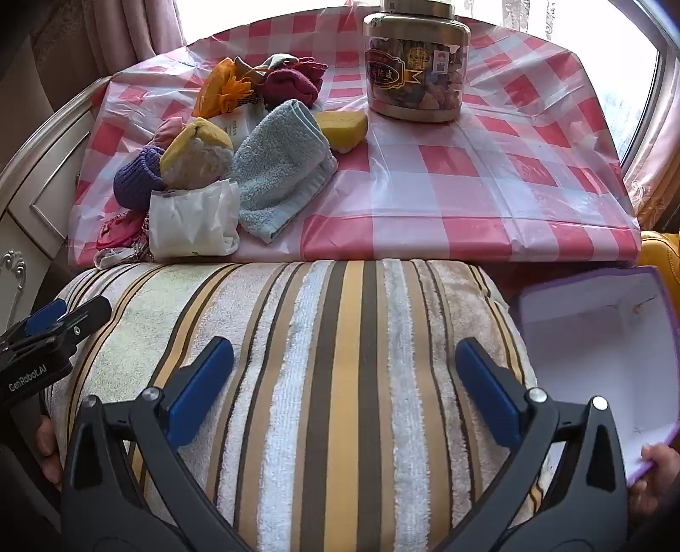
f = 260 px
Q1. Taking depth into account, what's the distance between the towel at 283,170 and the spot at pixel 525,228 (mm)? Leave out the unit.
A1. 203

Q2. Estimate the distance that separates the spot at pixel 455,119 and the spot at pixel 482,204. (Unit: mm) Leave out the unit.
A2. 168

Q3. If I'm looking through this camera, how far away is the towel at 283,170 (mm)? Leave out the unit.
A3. 186

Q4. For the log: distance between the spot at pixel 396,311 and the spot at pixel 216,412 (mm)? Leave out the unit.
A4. 92

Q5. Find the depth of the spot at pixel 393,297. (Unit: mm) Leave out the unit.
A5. 127

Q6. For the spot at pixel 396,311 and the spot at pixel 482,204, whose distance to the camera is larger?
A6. spot at pixel 482,204

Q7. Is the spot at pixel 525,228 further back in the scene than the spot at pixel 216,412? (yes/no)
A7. Yes

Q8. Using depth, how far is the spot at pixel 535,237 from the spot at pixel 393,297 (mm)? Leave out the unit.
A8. 147

